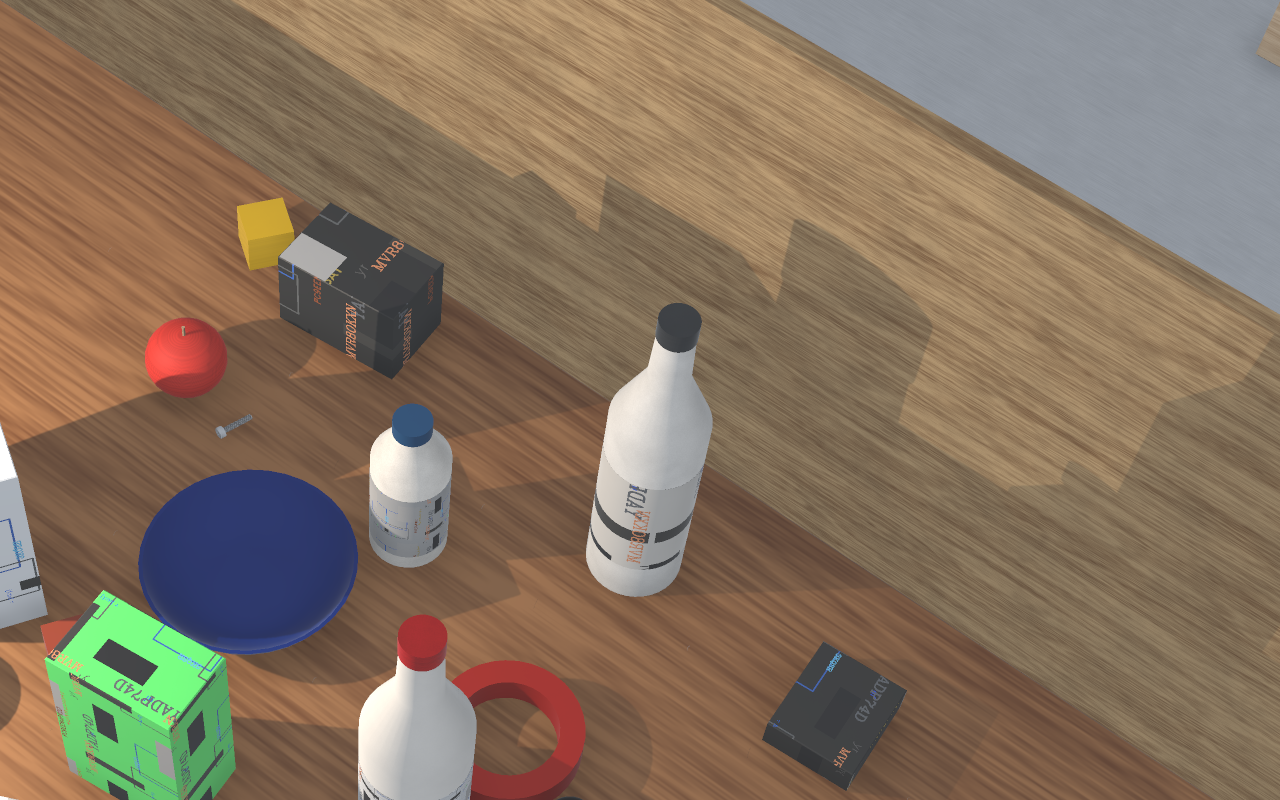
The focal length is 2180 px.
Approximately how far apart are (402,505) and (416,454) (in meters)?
0.049

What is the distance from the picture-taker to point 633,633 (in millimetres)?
1680

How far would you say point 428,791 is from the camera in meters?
1.402

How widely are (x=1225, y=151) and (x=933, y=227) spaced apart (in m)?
1.513

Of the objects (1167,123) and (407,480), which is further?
(1167,123)

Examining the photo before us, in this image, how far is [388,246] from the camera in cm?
177.7

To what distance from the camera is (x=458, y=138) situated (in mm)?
2134

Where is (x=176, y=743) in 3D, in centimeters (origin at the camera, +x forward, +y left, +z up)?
(143.7, 30.6, -22.7)

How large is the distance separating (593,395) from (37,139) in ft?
1.797

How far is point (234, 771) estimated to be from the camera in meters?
1.576

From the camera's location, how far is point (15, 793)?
5.079ft

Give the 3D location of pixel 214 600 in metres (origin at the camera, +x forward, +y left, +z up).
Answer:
(1.653, 0.323, -0.152)

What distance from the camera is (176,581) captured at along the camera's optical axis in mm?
1651

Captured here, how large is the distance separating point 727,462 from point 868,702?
0.603 metres

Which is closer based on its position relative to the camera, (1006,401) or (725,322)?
(1006,401)

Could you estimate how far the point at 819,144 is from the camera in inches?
71.65

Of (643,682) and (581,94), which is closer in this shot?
(643,682)
